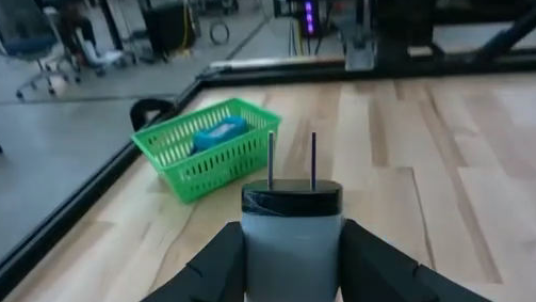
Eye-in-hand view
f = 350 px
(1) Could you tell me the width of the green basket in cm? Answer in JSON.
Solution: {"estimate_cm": 15.0}
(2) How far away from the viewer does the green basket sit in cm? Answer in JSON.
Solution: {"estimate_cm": 36.9}
